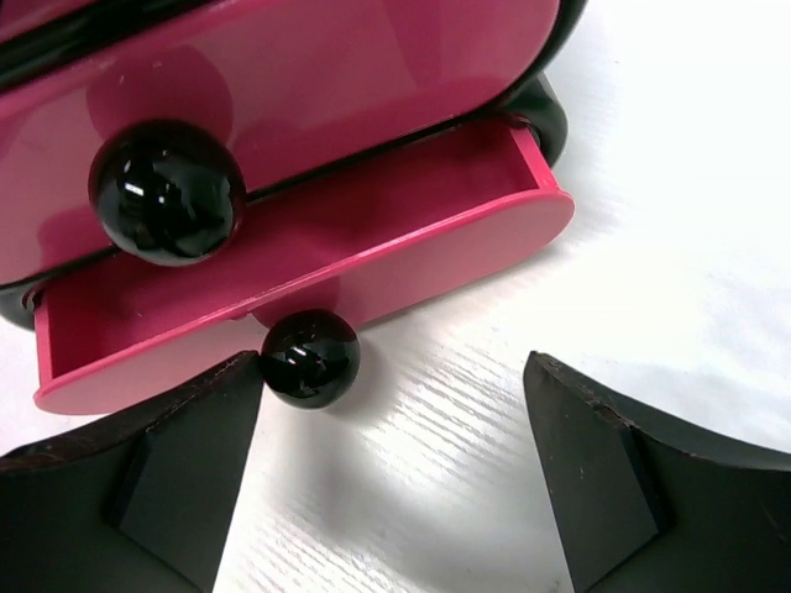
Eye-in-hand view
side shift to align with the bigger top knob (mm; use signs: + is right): -45
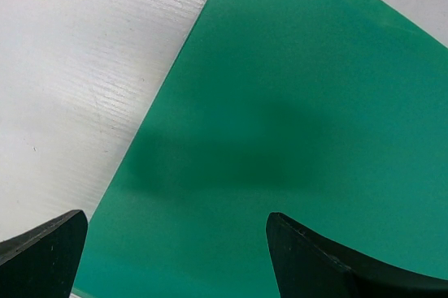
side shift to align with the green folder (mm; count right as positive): 65
